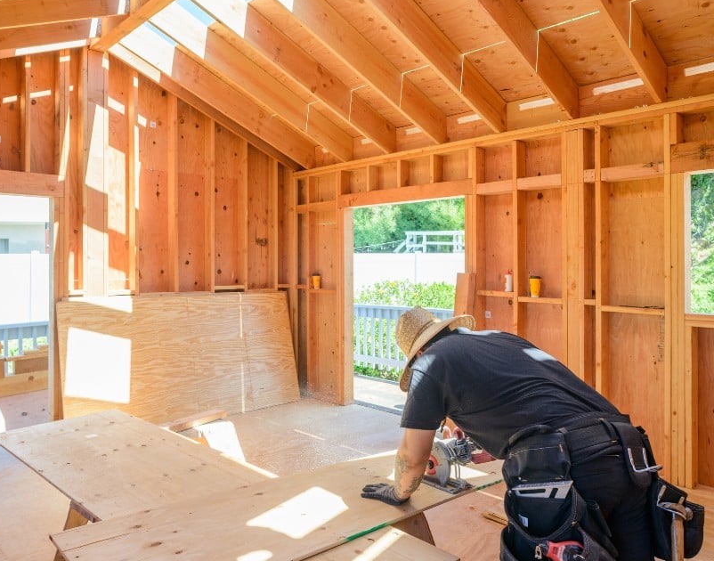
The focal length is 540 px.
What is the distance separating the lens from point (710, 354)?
4.05 m

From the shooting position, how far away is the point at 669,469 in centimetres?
410

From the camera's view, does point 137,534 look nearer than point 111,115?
Yes

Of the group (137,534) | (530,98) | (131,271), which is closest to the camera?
(137,534)

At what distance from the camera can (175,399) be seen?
5.84m

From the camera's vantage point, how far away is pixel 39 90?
5.14 meters

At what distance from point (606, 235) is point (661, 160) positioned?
676 millimetres

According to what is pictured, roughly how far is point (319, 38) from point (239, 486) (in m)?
3.41

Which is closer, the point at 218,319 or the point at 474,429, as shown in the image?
the point at 474,429

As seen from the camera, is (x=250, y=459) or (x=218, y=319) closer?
(x=250, y=459)

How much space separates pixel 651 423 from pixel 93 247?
528 centimetres

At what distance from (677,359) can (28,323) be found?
776 cm

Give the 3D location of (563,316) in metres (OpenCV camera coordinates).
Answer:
(1.72, 0.30, 4.59)

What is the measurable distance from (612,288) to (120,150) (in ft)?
16.3

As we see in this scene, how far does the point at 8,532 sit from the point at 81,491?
142cm

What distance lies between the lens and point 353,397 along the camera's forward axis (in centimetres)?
690

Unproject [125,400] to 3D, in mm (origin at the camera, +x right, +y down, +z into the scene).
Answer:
(-2353, 1212, 5467)

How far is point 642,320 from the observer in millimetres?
4353

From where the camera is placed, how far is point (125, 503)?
7.80 ft

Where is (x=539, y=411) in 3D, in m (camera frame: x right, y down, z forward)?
(0.61, 0.44, 1.87)

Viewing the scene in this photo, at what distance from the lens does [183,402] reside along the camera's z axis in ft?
19.3

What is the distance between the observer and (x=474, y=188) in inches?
204

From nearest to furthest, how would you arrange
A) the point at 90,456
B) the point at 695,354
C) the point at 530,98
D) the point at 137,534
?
the point at 137,534
the point at 90,456
the point at 695,354
the point at 530,98
